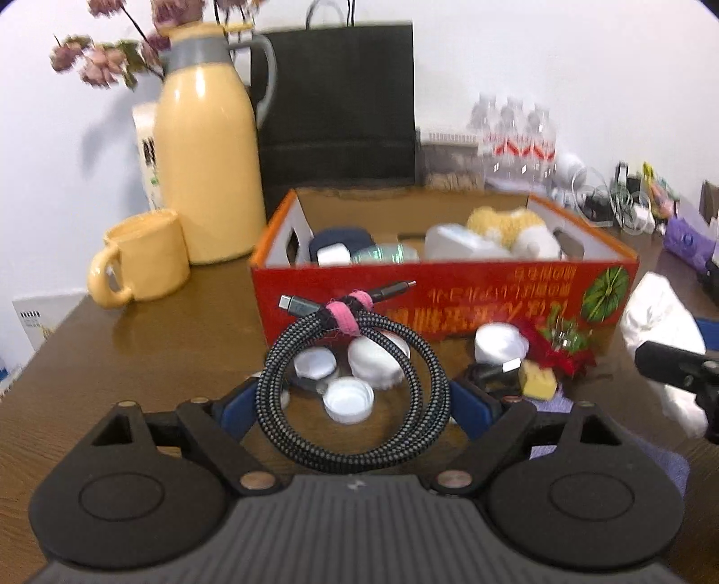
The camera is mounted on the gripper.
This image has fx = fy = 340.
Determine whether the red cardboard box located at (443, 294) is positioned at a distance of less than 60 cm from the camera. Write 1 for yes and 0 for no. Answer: 1
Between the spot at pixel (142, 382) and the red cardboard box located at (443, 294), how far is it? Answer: Around 23.3 cm.
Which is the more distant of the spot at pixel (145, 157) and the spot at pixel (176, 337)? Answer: The spot at pixel (145, 157).
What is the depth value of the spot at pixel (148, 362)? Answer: Around 23.4 cm.
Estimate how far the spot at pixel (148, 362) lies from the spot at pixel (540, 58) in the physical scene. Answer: Around 81.6 cm.
